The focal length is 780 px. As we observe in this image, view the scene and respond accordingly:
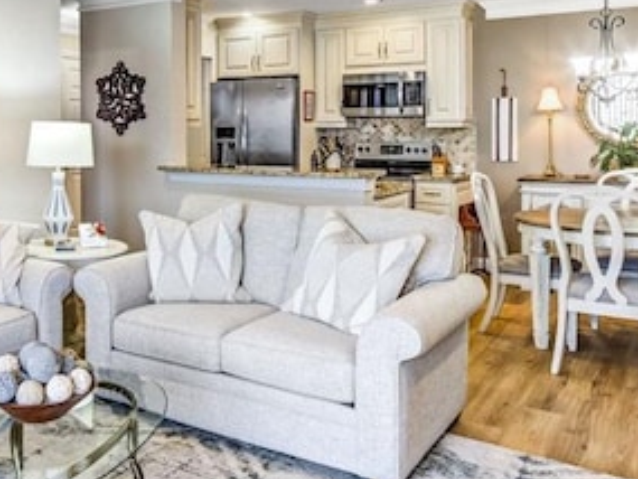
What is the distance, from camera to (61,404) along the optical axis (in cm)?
208

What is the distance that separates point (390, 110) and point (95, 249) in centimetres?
373

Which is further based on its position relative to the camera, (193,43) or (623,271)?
(193,43)

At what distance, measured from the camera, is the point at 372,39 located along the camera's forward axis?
279 inches

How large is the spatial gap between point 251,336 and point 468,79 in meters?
4.42

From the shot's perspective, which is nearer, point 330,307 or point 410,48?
point 330,307

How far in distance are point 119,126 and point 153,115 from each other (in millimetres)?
343

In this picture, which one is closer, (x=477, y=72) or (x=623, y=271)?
(x=623, y=271)

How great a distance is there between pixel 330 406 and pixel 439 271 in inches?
32.8

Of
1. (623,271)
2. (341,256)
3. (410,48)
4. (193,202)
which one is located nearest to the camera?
(341,256)

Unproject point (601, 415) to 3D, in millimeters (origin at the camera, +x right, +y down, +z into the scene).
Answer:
(1255, 802, 3864)

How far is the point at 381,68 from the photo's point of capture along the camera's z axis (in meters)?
7.08

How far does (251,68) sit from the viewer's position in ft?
23.8

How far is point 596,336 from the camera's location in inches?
207

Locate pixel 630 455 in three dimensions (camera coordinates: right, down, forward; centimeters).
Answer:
(121, 86, 340)

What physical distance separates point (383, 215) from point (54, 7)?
259 cm

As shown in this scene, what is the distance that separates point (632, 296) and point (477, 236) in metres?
2.98

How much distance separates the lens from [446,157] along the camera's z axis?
7.33 meters

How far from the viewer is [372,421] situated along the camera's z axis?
2.84 m

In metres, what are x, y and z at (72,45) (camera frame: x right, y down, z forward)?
(-2.58, -2.04, 7.90)

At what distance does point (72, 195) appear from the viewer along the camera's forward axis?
7125mm

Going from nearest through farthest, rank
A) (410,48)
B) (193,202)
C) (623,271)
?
1. (193,202)
2. (623,271)
3. (410,48)

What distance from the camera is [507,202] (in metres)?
7.17
